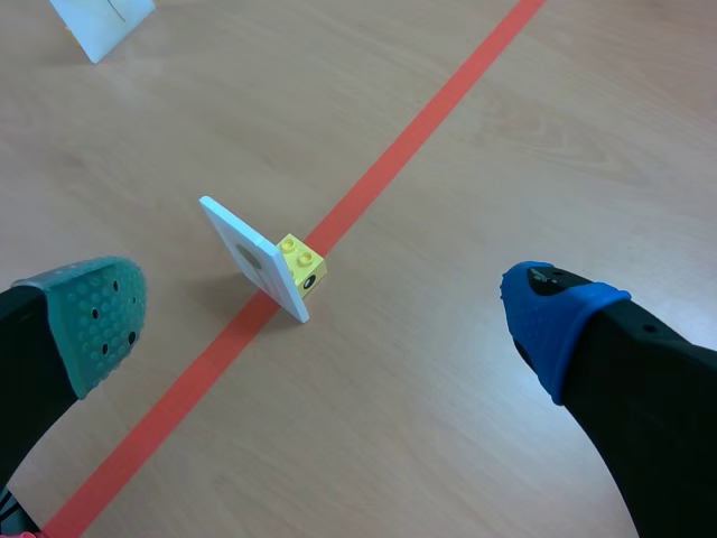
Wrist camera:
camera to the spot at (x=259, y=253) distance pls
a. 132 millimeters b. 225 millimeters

b

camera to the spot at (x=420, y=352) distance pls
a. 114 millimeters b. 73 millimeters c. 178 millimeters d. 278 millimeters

d

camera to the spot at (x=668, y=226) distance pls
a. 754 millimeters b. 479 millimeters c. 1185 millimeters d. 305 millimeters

d

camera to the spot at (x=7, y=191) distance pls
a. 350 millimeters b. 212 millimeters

a

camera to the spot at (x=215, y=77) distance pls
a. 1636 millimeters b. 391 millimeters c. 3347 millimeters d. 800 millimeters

b

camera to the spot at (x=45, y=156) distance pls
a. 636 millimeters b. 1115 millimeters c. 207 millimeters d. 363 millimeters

d

